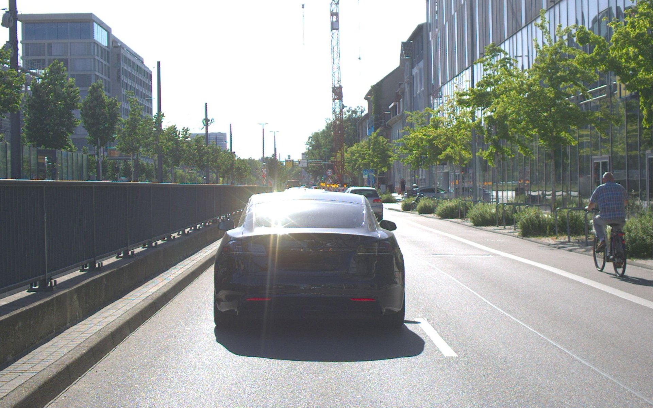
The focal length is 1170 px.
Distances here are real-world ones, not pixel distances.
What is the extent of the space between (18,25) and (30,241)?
30.7 meters

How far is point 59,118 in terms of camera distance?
43781mm

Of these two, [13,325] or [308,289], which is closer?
[13,325]

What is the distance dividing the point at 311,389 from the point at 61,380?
5.82 feet

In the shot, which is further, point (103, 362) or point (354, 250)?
point (354, 250)

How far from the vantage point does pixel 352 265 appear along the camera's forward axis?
10.9m

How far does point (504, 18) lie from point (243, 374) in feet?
195

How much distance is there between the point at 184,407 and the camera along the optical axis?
25.7 ft

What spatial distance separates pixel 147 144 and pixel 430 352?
5494 cm

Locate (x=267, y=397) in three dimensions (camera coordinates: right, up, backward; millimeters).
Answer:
(-397, -1372, -8119)

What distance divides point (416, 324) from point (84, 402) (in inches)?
203

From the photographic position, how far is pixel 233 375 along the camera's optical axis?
30.3 ft

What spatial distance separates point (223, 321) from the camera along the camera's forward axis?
11.5 m

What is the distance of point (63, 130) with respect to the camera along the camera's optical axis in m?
44.6

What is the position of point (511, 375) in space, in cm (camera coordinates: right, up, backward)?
(147, -137, -915)

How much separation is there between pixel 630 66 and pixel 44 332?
18440mm

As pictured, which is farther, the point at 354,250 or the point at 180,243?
the point at 180,243

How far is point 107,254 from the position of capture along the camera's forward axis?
1353 cm

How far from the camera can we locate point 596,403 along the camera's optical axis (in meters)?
8.00

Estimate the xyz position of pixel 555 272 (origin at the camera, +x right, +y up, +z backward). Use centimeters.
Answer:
(398, -124, -2012)

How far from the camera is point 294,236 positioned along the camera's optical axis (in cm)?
1109

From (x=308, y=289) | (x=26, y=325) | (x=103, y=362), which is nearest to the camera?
(x=26, y=325)

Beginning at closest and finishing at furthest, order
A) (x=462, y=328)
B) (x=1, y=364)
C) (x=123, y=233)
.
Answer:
(x=1, y=364) < (x=462, y=328) < (x=123, y=233)
